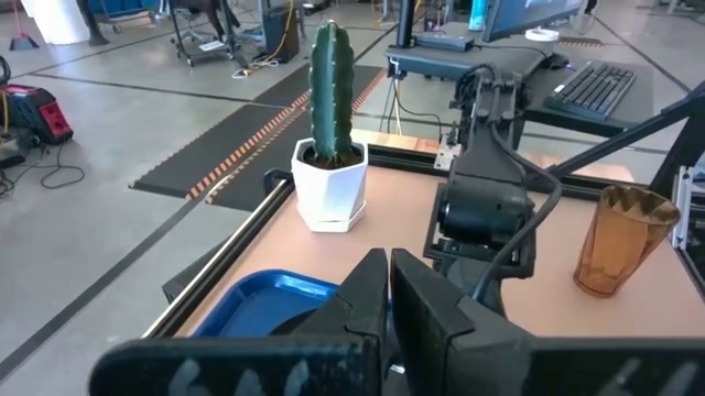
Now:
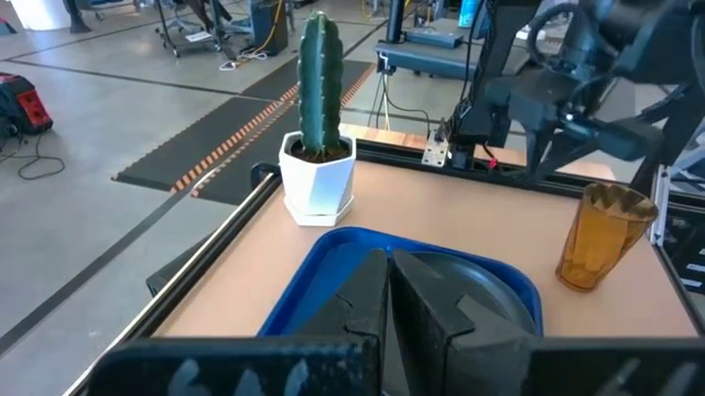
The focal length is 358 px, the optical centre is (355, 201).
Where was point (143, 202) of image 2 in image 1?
[159, 210]
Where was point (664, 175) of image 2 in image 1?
[686, 176]
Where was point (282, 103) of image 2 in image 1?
[294, 110]
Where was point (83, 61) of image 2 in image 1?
[101, 72]
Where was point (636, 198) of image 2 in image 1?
[656, 201]
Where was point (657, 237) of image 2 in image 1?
[679, 240]
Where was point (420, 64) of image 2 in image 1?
[430, 68]
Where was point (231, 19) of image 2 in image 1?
[243, 27]
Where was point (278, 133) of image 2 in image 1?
[290, 139]
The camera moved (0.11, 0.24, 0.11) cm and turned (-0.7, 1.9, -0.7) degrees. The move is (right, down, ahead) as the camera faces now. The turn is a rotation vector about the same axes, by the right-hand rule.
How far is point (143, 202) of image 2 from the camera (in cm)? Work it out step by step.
Same point in image 1: (159, 210)
Lens distortion: small
Without the rotation = (159, 210) rotated by (0.7, -1.9, 0.7) degrees = (143, 203)
Parallax in y = 203 − 202 = 1 px, too small to triangulate
Estimated depth ≈ 213.0 cm
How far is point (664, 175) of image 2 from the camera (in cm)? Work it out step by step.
Same point in image 1: (686, 176)
Lens distortion: small
Without the rotation = (686, 176) rotated by (0.7, -1.9, 0.7) degrees = (665, 176)
Parallax in x = 665 − 664 = 1 px, too small to triangulate
Estimated depth ≈ 74.1 cm
